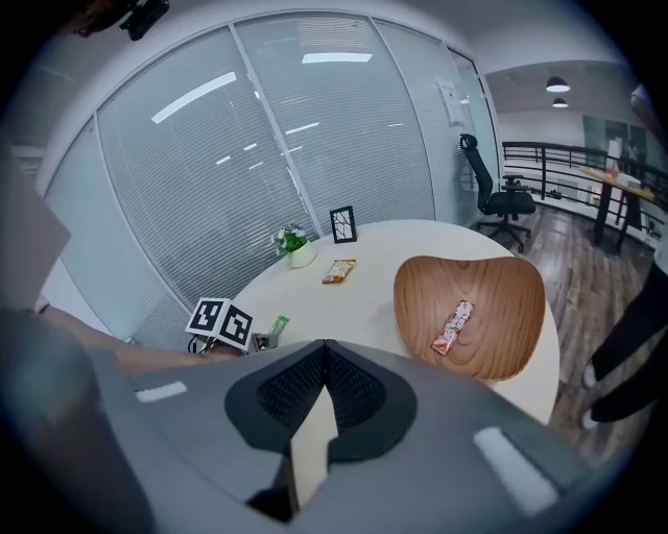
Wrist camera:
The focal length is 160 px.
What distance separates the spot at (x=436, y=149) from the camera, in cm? about 103 centimetres
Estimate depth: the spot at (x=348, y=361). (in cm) about 8 centimetres
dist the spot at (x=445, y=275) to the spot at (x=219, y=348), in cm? about 42 centimetres
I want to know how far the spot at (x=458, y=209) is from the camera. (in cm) about 139 centimetres
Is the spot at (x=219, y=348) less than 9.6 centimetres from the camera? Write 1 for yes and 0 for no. 0
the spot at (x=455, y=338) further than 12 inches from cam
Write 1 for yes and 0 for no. 0
